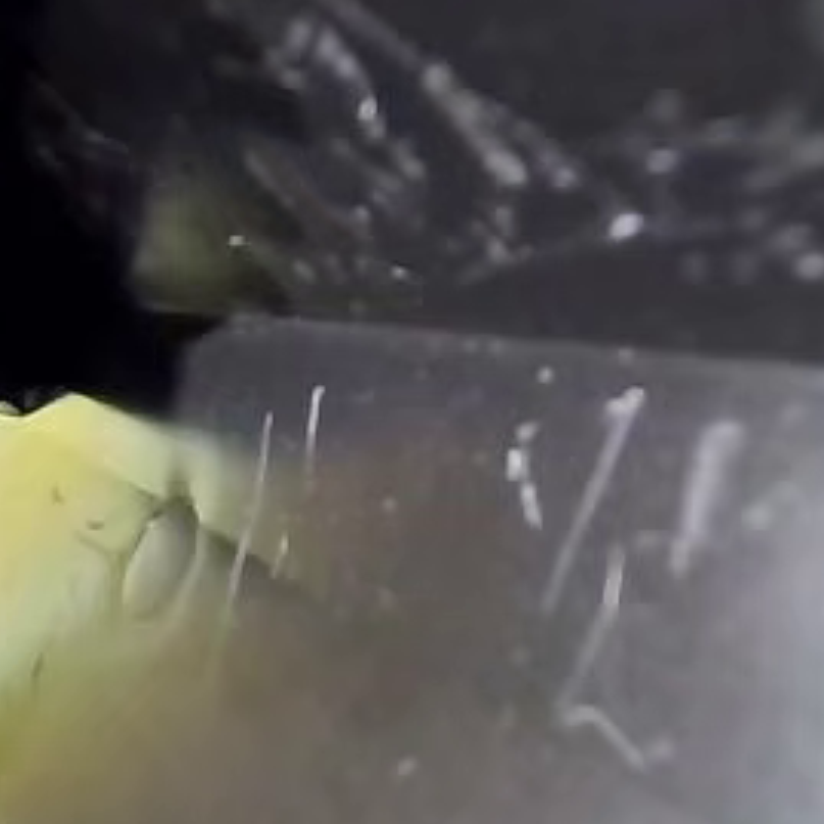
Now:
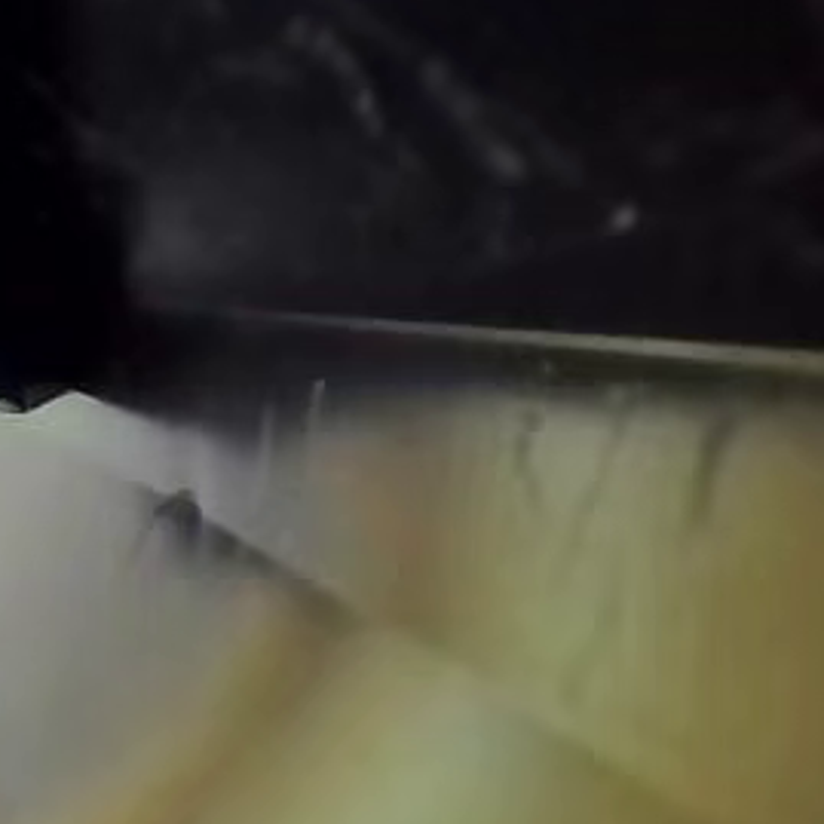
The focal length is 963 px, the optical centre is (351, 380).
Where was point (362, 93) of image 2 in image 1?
on the gripper
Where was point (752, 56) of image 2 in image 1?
on the gripper
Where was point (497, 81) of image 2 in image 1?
on the gripper
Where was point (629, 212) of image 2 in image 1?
on the gripper
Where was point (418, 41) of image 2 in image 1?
on the gripper
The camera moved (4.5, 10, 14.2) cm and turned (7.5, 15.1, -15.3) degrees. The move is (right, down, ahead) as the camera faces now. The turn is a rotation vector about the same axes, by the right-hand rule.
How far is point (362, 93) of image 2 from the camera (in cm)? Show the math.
Same point in image 1: it moves with the camera, so can't triangulate
Estimated depth ≈ 7.6 cm
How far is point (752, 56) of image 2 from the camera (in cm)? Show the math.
Same point in image 1: it moves with the camera, so can't triangulate
Estimated depth ≈ 6.1 cm
